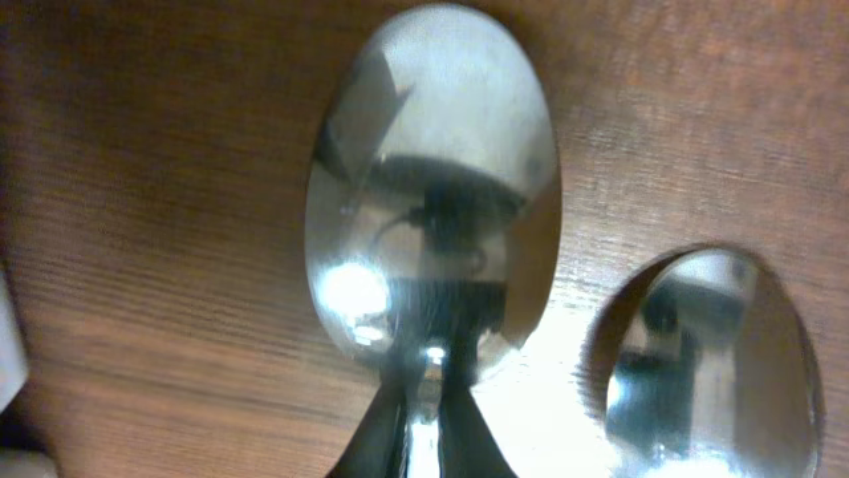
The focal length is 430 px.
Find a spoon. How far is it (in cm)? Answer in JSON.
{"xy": [434, 191], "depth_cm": 7.6}
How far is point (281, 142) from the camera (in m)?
0.080
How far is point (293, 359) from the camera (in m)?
0.099
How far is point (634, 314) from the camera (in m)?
0.089
